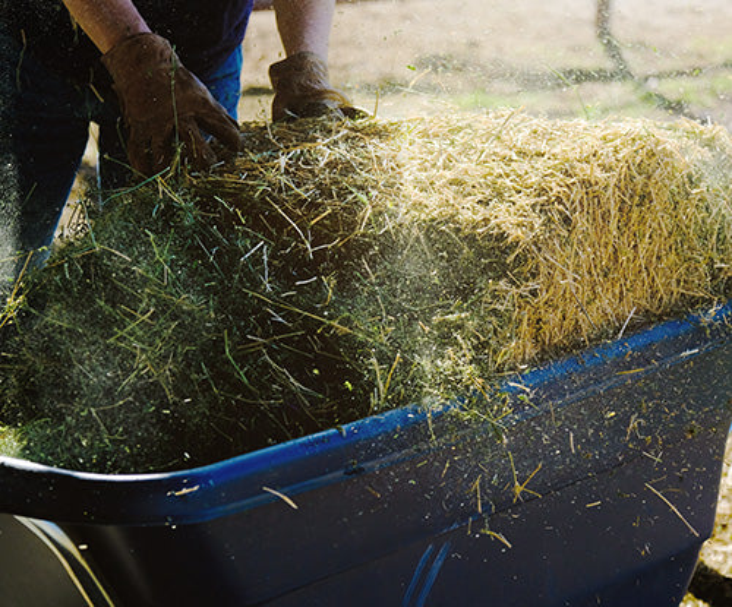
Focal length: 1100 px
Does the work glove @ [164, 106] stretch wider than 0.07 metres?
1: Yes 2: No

1: Yes

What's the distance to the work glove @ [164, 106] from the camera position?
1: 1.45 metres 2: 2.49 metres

1: 1.45 metres

